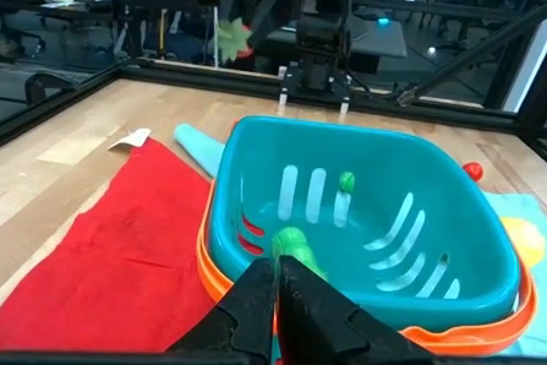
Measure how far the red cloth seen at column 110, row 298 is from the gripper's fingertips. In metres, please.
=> 0.192 metres
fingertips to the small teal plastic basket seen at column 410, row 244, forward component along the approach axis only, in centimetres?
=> 18.8 centimetres
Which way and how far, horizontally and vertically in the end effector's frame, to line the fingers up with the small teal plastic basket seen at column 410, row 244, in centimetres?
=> 12.5 centimetres right; 7.9 centimetres down
